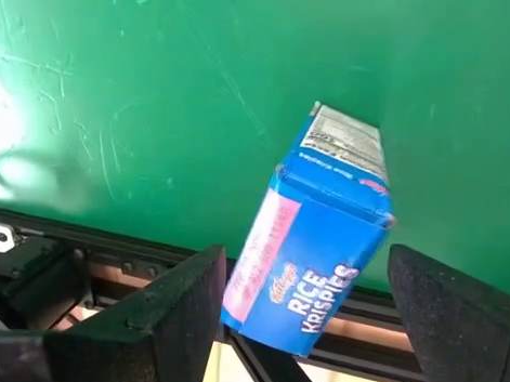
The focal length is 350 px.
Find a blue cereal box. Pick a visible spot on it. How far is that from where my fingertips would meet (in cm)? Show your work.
Where the fingertips would meet: at (308, 259), depth ≈ 11.0 cm
Blue cereal box: at (322, 223), depth ≈ 10.0 cm
Forward = object depth − fingertip depth = 10.0 − 11.0 = -1.0 cm
Right of the fingertips ≈ 0.3 cm
Down from the fingertips ≈ -1.2 cm
Straight-line distance = √(forward² + right² + down²) = √((-1.0)² + 0.3² + (-1.2)²) = 1.6 cm
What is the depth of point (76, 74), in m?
0.230
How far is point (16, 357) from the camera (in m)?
0.035
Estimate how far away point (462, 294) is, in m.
0.071
